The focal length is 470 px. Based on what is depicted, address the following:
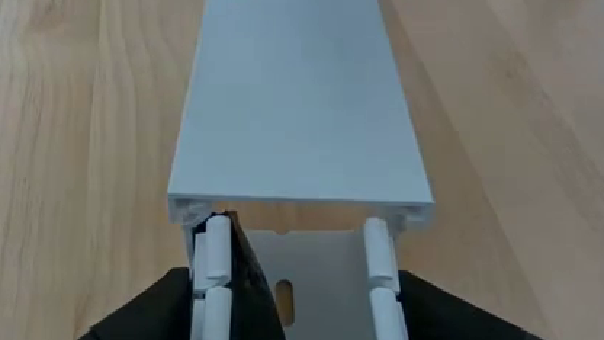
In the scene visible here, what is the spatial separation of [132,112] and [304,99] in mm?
74

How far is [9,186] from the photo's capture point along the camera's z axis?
0.14 m

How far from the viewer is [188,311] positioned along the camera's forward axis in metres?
0.09

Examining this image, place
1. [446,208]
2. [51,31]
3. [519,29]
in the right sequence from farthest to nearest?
1. [519,29]
2. [51,31]
3. [446,208]

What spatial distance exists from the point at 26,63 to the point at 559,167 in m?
0.19

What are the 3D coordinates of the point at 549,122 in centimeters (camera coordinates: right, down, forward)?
(8.5, -1.6, 17.4)

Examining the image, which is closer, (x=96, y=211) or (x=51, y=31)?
(x=96, y=211)

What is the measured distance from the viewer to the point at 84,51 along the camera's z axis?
174 mm

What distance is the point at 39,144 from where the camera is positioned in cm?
14.5

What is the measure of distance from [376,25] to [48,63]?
0.390ft

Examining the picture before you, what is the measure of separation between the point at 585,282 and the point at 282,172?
0.10 m

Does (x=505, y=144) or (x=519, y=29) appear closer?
(x=505, y=144)

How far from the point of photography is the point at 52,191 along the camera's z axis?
13.5 cm

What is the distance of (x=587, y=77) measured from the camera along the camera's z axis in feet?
0.63

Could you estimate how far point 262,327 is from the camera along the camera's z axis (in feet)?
0.32

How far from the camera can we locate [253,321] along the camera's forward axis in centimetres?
9.8

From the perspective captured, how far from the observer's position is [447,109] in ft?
0.57

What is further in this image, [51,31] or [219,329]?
[51,31]

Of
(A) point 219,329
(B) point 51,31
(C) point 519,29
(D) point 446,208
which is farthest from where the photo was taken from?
(C) point 519,29

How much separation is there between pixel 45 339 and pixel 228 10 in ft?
0.33

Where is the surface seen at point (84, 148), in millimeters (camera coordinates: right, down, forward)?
(-70, -7, 146)

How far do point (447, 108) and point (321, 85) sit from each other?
0.241ft

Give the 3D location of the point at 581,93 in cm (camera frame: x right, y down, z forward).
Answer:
(10.1, -2.7, 18.5)
